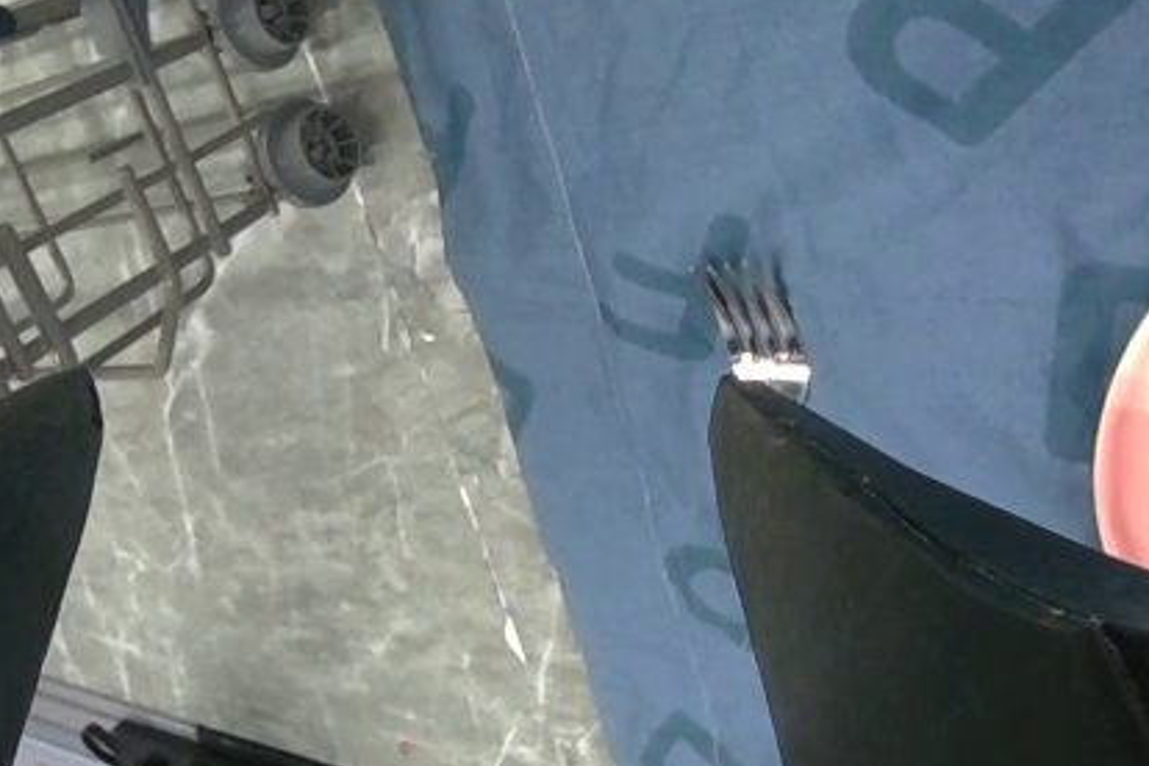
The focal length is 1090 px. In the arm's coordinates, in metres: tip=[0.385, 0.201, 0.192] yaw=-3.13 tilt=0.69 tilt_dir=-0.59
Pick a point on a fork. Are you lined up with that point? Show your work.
Fork: at (753, 309)
Spot straight below the gripper: (803, 69)
Offset right in the image ~ -0.003 m
Offset up in the image ~ -0.072 m
Image right, in the arm's axes = (cos(yaw), sin(yaw)) = (cos(-3.13), sin(-3.13)) = (-1.000, -0.012)
Image up, in the arm's axes = (-sin(yaw), cos(yaw)) = (0.012, -1.000)
Move = offset right * image right + offset up * image up = -0.003 * (-1.000, -0.012) + (-0.072) * (0.012, -1.000) = (0.002, 0.072) m
Target = tip + move = (0.385, 0.201) + (0.002, 0.072) = (0.387, 0.273) m
Distance to move = sqrt(0.002**2 + 0.072**2) = 0.072 m
Lined up (within 0.02 m)? 0.072 >= 0.02, so no
